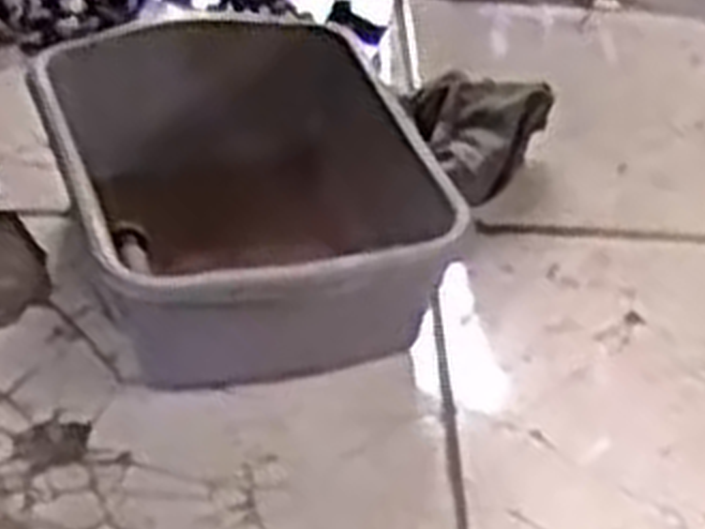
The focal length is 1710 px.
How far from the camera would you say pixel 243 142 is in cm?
134.5

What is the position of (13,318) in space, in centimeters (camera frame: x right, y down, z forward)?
(-24.9, 4.0, 127.2)

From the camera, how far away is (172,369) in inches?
47.07

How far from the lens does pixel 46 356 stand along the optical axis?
1.240 meters

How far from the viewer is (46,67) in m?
1.338

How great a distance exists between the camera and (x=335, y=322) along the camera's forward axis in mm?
1157

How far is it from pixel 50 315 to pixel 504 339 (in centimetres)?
33.5

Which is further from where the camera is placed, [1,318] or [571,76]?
[571,76]

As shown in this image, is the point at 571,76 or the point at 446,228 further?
the point at 571,76

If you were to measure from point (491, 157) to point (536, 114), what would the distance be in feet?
0.258

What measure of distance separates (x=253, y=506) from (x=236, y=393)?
11.4cm

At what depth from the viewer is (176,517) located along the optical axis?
3.604 ft

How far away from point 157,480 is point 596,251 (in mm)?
442

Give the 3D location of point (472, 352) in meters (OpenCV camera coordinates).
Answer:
(0.088, 0.064, 1.245)

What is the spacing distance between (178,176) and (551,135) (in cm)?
34.8

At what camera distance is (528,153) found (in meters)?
1.456

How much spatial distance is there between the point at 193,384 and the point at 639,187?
0.466 m

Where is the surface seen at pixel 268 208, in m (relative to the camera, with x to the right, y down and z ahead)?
(-0.064, -0.043, 1.331)

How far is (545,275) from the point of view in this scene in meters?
1.339

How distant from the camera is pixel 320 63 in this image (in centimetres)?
134.5
